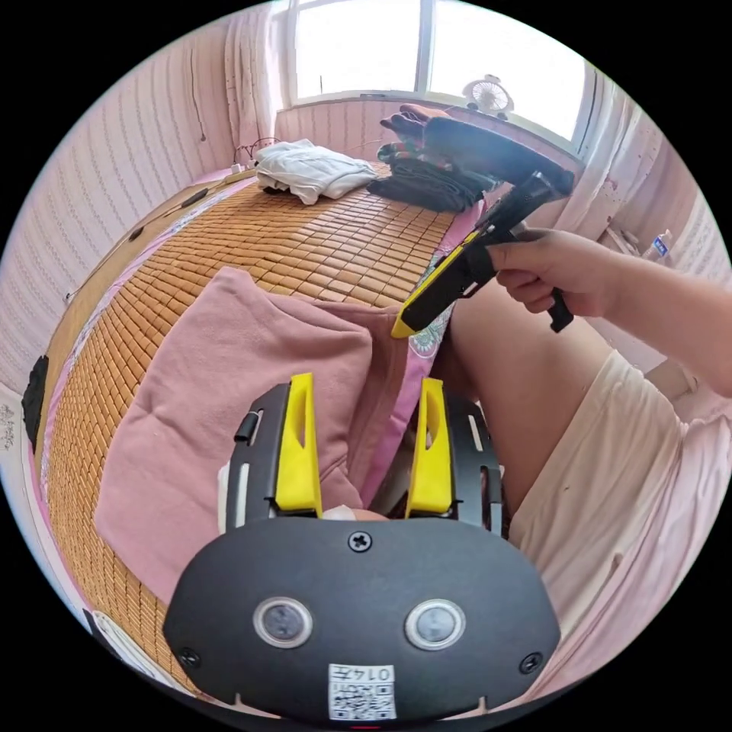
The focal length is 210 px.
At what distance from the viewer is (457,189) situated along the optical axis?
1.386ft

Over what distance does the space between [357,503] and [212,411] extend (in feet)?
0.65

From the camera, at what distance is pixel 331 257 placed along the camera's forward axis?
0.37 meters

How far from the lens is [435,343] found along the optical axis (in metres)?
0.33

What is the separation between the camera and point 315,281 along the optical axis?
1.115 feet

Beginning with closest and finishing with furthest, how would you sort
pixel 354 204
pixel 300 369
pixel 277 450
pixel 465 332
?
pixel 277 450, pixel 300 369, pixel 465 332, pixel 354 204

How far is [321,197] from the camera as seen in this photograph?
1.669 ft

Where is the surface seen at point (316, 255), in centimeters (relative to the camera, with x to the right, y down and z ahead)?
(-10.2, -22.9, 37.4)

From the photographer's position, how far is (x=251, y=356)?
23.9 cm

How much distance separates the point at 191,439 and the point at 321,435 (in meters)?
0.18

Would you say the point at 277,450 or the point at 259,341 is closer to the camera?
the point at 277,450

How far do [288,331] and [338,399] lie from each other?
100 millimetres

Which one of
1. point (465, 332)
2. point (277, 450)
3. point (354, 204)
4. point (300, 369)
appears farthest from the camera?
point (354, 204)

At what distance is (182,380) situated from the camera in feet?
0.74

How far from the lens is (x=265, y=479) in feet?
0.21

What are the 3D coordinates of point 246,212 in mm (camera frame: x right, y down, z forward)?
(-385, -503, 494)

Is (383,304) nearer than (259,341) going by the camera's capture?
No

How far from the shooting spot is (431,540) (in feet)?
0.15

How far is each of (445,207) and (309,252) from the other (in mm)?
397

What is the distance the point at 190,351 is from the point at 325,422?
0.22 m

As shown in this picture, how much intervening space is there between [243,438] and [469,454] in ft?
0.30

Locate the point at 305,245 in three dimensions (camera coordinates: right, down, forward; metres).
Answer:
(-0.134, -0.267, 0.391)

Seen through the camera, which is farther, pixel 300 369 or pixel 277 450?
pixel 300 369
